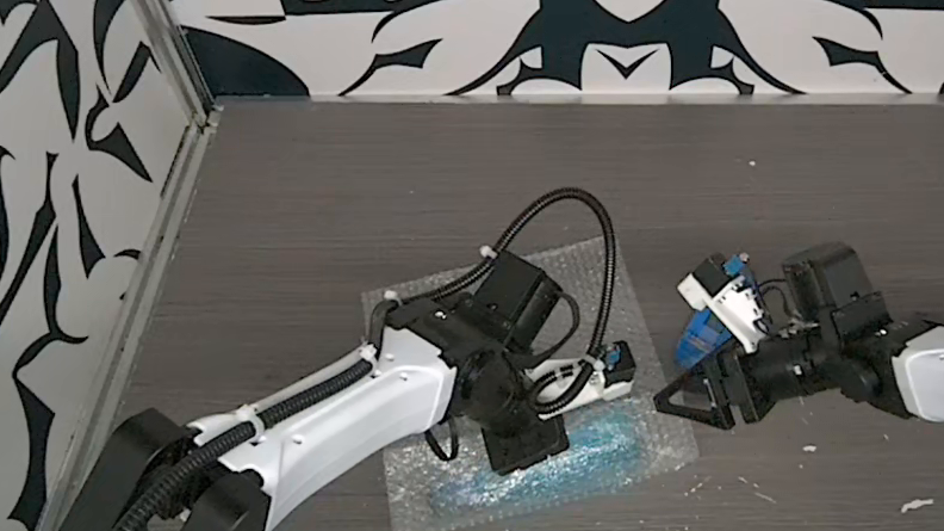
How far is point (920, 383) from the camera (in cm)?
65.0
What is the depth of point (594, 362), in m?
0.756
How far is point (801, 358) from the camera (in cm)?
79.0
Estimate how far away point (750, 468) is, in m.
0.908
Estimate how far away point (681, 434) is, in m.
0.866
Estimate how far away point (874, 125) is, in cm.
124.5
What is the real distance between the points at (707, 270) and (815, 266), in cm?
10.9
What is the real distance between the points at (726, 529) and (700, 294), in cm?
24.2
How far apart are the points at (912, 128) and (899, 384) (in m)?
0.656
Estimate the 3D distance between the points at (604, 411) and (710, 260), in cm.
17.7
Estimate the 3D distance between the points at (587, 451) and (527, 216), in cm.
26.4
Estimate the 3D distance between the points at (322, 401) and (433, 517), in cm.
36.2
